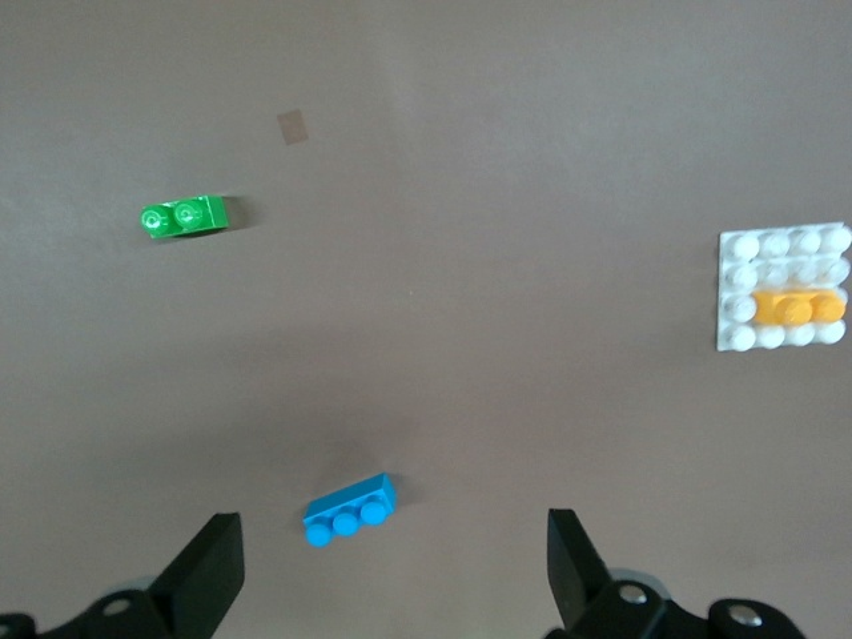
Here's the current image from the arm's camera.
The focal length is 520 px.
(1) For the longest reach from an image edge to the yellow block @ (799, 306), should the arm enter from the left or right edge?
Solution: Left
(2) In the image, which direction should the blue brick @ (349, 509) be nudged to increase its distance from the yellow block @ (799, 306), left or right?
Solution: Left
